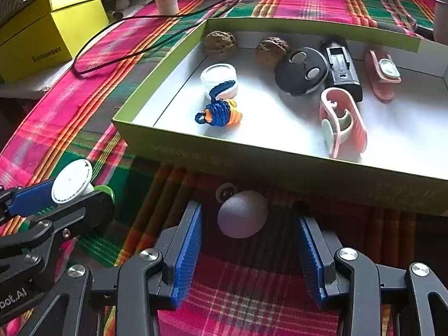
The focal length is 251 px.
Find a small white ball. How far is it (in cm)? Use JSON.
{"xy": [243, 212], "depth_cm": 10.9}
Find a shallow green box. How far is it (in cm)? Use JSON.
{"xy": [287, 164], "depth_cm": 11.2}
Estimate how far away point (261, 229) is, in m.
0.124
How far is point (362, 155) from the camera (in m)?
0.141
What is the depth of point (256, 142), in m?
0.159
